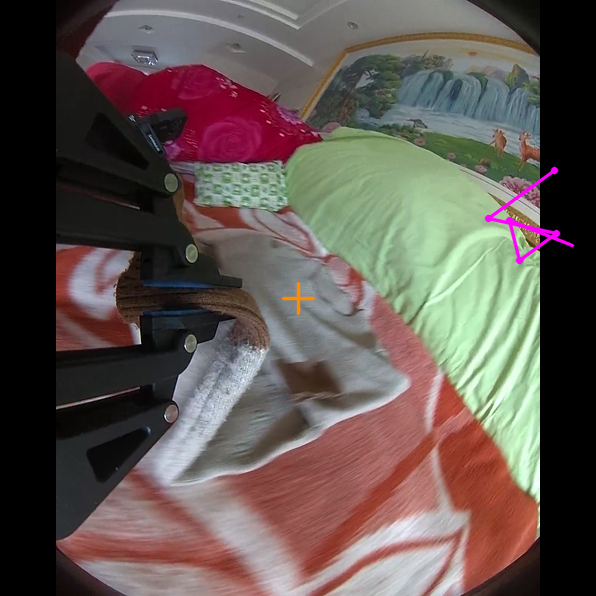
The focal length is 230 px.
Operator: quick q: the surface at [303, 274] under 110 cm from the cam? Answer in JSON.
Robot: {"value": true}
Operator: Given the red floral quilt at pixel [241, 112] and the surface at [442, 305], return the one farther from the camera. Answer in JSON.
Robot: {"value": "red floral quilt at pixel [241, 112]"}
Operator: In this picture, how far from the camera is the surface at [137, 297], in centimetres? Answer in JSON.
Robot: {"value_cm": 8.2}
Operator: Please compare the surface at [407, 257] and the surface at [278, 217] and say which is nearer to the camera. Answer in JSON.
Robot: {"value": "surface at [407, 257]"}
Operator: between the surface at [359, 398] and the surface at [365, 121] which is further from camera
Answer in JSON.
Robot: {"value": "surface at [365, 121]"}
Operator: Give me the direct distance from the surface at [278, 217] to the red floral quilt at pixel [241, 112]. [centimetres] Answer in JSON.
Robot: {"value_cm": 45.9}
